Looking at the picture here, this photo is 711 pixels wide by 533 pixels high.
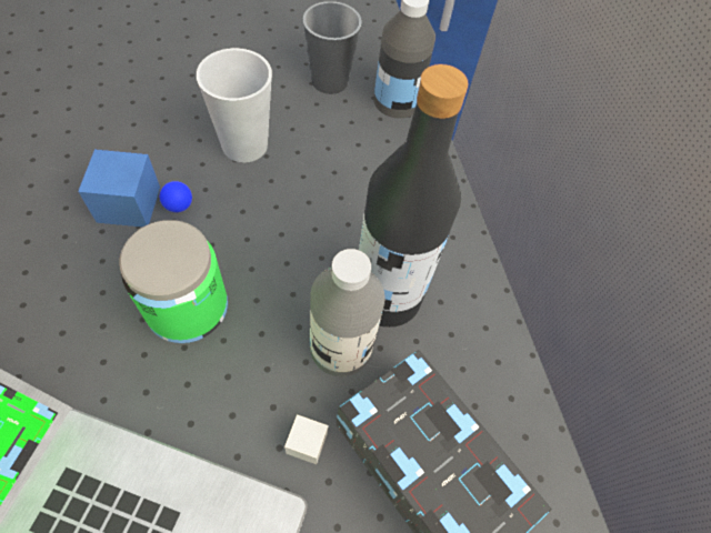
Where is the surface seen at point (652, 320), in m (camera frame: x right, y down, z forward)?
(0.479, 0.087, 0.902)

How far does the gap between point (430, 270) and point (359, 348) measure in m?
0.10

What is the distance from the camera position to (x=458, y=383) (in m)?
0.57

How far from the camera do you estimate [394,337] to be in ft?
1.94

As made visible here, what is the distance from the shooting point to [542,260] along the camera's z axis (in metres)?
1.22

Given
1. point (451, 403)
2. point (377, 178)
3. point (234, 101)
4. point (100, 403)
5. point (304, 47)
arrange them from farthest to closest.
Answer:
point (304, 47)
point (234, 101)
point (100, 403)
point (451, 403)
point (377, 178)

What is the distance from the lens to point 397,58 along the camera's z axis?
2.180 ft

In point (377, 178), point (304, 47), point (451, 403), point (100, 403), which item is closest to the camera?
point (377, 178)

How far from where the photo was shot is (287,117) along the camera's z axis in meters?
0.73

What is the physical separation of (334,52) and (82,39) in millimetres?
368

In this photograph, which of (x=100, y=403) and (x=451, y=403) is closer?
(x=451, y=403)

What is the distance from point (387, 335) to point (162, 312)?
0.23m

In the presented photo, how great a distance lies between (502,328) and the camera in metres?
0.60

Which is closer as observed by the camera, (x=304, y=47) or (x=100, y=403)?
(x=100, y=403)

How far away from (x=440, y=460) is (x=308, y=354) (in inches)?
6.86

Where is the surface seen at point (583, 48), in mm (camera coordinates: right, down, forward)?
(393, -376, 964)

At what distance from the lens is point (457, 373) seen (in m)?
0.57

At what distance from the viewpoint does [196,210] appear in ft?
2.14

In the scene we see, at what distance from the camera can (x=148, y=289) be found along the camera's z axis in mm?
478

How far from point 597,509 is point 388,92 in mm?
520

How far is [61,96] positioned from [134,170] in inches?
8.71

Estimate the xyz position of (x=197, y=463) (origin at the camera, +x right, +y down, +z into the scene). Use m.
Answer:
(-0.142, 0.177, 0.503)
